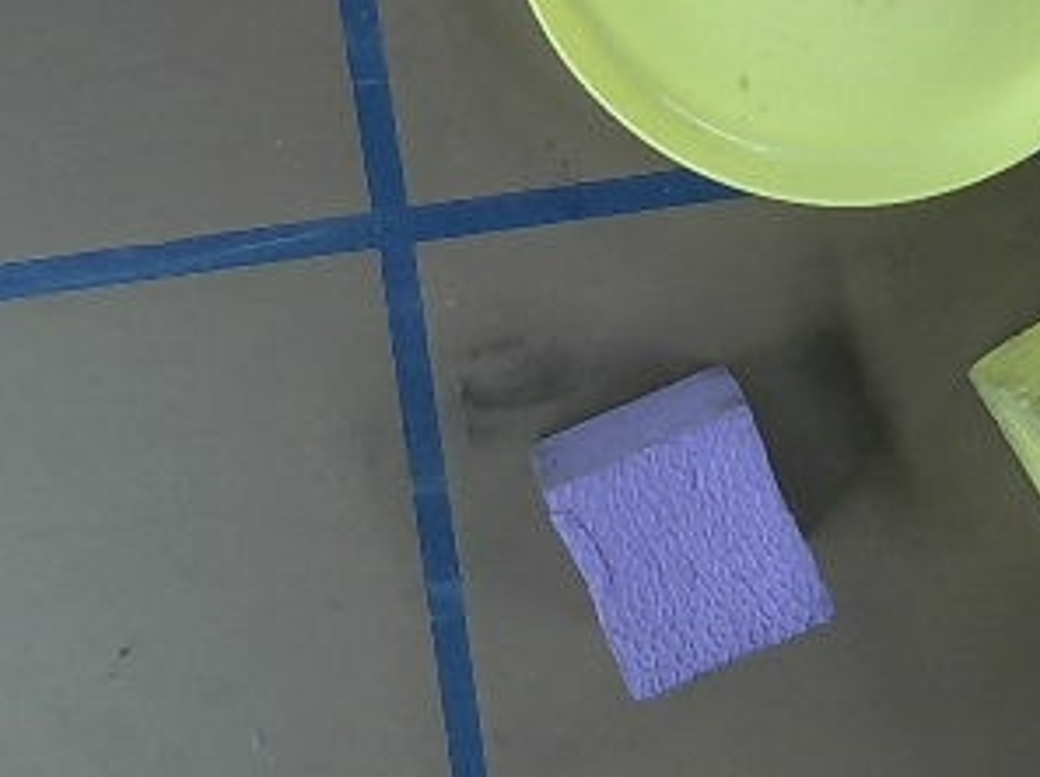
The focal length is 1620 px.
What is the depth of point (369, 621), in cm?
45.8
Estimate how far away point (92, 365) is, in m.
0.446
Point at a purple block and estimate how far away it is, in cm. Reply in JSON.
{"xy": [667, 509], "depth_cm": 39.2}
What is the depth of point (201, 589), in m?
0.456
